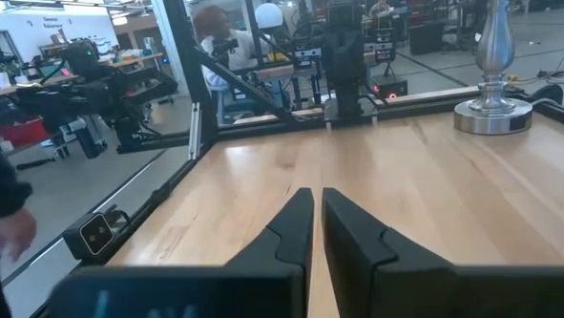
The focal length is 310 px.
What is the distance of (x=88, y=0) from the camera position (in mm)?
4430

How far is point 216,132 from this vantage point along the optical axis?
2.683ft

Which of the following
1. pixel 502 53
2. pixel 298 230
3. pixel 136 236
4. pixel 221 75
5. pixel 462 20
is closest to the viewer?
pixel 298 230

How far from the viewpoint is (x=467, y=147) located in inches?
20.39

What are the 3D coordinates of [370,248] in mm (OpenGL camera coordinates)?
(19, -19, -66)

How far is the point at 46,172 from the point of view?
349.9cm

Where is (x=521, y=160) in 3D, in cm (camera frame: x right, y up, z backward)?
(35.4, -0.3, -44.7)

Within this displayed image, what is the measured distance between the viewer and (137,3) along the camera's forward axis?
471.1 cm

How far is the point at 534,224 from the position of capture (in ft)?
1.072

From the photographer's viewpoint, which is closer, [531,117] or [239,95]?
[531,117]

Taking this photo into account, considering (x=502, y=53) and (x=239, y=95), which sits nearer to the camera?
(x=502, y=53)

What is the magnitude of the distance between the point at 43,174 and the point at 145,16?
108.54 inches

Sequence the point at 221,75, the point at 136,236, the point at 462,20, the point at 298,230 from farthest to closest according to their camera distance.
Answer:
the point at 462,20 > the point at 221,75 > the point at 136,236 > the point at 298,230

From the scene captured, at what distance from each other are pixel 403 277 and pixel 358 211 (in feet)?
0.107

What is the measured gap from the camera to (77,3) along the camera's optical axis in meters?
4.382

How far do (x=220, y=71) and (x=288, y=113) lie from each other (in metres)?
0.191

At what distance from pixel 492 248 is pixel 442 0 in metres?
4.972

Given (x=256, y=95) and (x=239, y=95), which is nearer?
(x=256, y=95)

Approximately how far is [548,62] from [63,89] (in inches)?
189.81

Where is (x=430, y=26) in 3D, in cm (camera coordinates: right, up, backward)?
(212.4, 189.2, -432.7)

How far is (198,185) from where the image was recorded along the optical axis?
587 mm

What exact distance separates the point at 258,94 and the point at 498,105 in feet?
1.631

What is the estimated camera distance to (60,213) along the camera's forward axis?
2493 mm
